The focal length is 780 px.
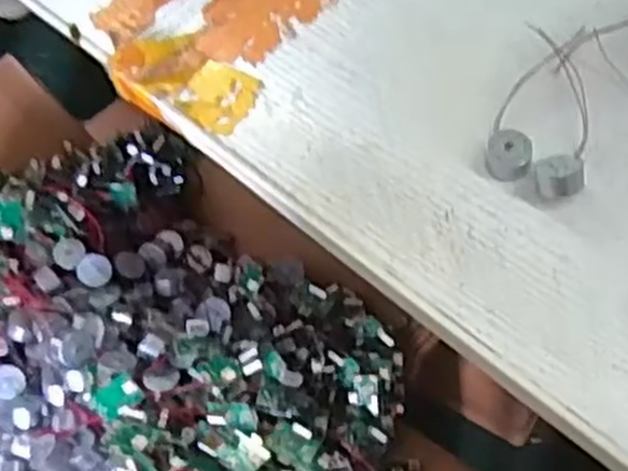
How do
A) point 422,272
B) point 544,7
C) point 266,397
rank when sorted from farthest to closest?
point 266,397
point 544,7
point 422,272

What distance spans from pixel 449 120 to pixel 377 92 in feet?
0.150

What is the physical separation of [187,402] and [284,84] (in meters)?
0.222

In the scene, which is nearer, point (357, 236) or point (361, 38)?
point (357, 236)

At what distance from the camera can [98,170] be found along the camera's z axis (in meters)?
0.675

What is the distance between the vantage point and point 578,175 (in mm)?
370

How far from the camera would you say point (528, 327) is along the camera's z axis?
35.0 cm

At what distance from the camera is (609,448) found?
31.3 cm

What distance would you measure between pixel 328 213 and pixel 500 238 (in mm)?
89

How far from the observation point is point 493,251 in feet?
1.229

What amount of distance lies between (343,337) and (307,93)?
7.43 inches

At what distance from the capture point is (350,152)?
16.60 inches

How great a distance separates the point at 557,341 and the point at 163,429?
279 mm

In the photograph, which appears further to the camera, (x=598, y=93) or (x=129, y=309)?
(x=129, y=309)

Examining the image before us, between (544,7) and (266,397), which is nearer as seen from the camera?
(544,7)

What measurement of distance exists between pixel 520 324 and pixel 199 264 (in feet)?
1.205

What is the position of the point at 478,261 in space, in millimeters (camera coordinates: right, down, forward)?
(81, 13, 373)

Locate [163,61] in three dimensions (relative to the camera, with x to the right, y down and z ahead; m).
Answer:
(-0.083, -0.098, 0.475)

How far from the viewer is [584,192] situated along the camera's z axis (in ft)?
1.246

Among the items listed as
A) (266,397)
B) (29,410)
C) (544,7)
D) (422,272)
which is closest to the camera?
(422,272)

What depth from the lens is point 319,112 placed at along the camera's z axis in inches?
17.31

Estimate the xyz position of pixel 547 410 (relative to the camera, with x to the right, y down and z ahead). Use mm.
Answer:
(103, 77, 329)

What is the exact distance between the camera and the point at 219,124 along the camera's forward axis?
0.448 m
